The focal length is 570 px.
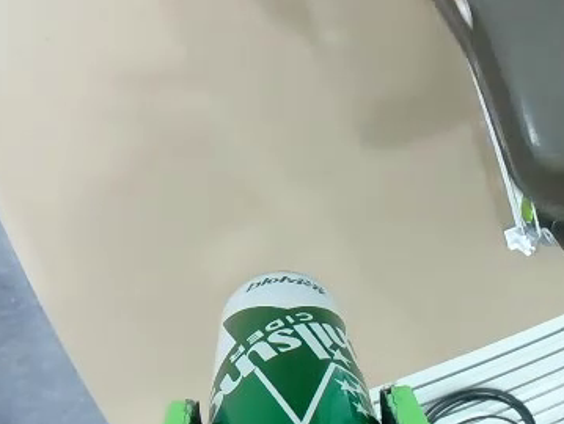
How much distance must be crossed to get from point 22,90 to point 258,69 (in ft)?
0.77

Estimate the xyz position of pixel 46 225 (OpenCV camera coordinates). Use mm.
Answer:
(-240, 11, 547)

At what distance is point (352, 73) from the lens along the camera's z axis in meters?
0.50

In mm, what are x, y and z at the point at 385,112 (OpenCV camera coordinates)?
(93, -91, 507)

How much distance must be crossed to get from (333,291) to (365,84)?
200 millimetres

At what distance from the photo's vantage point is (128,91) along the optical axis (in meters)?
0.51

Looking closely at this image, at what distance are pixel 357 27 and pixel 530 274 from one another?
296 mm

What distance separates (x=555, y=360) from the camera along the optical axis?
713 mm

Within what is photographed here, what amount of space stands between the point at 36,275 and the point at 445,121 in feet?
1.44

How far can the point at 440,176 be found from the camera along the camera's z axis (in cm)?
51.8

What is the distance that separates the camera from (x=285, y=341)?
0.568 ft

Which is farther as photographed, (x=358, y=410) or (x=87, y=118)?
(x=87, y=118)

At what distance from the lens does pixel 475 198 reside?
0.52 meters

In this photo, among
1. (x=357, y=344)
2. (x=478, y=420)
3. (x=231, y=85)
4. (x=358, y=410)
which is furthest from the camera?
(x=478, y=420)

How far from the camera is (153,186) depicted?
0.53 m

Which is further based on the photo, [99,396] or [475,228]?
[99,396]

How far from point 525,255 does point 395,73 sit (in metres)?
0.22

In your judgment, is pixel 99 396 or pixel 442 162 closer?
pixel 442 162

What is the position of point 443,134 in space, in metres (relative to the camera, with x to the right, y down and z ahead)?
(0.149, -0.073, 0.509)

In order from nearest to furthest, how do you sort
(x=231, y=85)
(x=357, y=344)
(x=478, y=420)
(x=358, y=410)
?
(x=358, y=410) → (x=231, y=85) → (x=357, y=344) → (x=478, y=420)

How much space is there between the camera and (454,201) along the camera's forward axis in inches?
20.58

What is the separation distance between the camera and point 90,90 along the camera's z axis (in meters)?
0.51

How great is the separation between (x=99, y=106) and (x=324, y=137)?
21.4cm
